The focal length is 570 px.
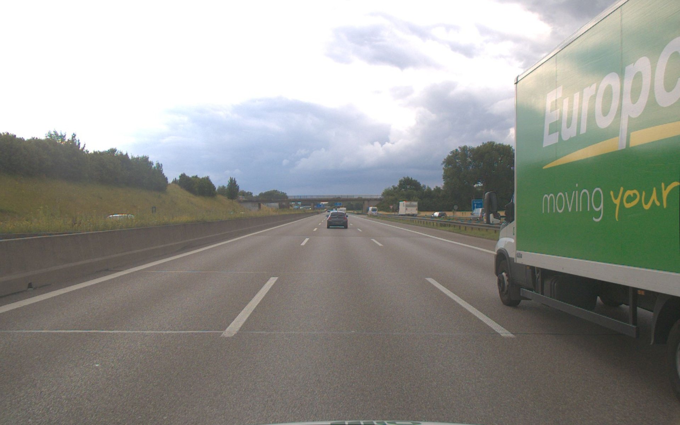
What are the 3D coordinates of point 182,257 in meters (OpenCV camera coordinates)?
(-5.23, 1.47, 18.30)

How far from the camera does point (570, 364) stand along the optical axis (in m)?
5.73

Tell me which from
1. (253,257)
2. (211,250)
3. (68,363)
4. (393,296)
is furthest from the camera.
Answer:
(211,250)

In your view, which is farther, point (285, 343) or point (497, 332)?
point (497, 332)

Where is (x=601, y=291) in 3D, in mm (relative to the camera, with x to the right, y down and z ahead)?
(2799, 856, 6259)

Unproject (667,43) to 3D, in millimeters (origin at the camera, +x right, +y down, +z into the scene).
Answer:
(2574, -1266, 4575)

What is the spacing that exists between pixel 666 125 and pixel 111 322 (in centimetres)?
692

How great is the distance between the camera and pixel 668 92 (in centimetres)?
454

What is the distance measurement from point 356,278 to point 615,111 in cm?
808

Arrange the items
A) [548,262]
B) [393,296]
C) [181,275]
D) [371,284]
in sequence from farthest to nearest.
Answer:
[181,275], [371,284], [393,296], [548,262]

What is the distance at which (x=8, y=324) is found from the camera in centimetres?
750

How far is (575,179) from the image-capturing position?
6214 mm

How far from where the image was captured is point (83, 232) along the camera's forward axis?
14.5 m

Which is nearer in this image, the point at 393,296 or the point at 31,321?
the point at 31,321

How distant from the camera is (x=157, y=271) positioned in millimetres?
14105

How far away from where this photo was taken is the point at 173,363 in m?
5.64

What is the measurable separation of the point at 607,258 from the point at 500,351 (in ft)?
4.91

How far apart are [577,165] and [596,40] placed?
1.24 meters

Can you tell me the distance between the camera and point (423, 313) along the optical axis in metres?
8.56

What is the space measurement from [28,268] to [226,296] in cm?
391

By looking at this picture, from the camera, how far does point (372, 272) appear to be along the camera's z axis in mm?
13899

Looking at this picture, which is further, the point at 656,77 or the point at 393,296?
the point at 393,296

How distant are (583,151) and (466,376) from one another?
257cm
